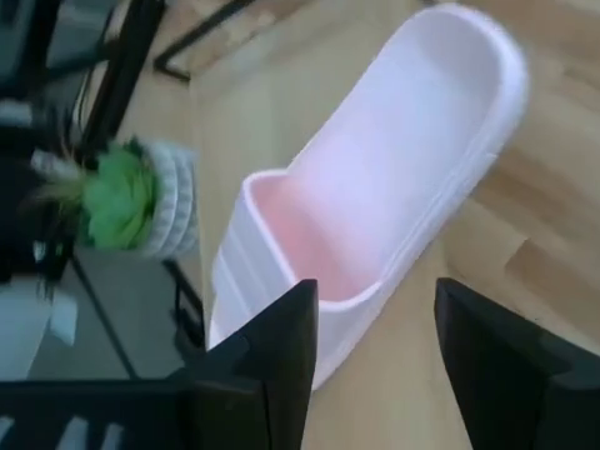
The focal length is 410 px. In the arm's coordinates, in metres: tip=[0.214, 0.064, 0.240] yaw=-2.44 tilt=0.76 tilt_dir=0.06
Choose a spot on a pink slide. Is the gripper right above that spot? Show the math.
Pink slide: pixel (339, 216)
Spot straight below the gripper: (560, 270)
Error right in the picture: about -0.090 m
Error up in the picture: about 0.034 m
Picture right, in the arm's axes = (cos(yaw), sin(yaw)) = (cos(-2.44), sin(-2.44)) = (-0.764, -0.645)
Picture up, in the arm's axes = (-sin(yaw), cos(yaw)) = (0.645, -0.764)
Move = error right * picture right + error up * picture up = -0.090 * (-0.764, -0.645) + 0.034 * (0.645, -0.764) = (0.091, 0.032) m
New position = tip + move = (0.214, 0.064) + (0.091, 0.032) = (0.305, 0.096) m
Distance to move = sqrt(0.091^2 + 0.032^2) = 0.096 m
Lined up (within 0.02 m)? 0.096 >= 0.02, so no
